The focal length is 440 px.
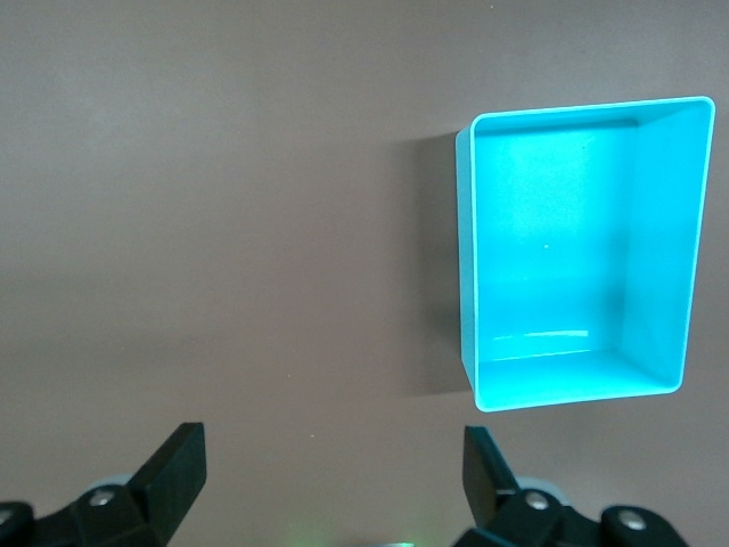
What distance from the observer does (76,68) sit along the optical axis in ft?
1.572

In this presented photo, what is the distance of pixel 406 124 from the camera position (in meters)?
0.510

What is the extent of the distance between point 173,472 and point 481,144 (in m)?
0.488

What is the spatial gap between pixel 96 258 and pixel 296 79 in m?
0.322

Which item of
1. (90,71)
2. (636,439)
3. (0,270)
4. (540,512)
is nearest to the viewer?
(540,512)

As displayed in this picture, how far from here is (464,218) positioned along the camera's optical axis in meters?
0.498

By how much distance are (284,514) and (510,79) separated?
0.653 metres

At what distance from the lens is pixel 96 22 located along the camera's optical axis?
469 millimetres

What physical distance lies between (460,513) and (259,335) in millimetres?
400

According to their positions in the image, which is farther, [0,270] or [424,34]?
[0,270]

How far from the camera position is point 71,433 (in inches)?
23.14

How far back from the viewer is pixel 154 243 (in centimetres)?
53.0

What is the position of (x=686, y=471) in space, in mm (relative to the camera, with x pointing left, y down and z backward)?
(-474, 291, -649)

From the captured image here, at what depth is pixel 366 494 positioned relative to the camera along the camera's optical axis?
63.3 cm

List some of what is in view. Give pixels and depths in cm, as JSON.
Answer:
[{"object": "bin", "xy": [581, 251], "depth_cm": 55.9}]

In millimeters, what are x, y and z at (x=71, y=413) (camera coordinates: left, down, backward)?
(394, 183, -581)

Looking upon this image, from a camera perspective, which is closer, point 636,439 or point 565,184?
point 565,184

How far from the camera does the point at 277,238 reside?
0.536 m
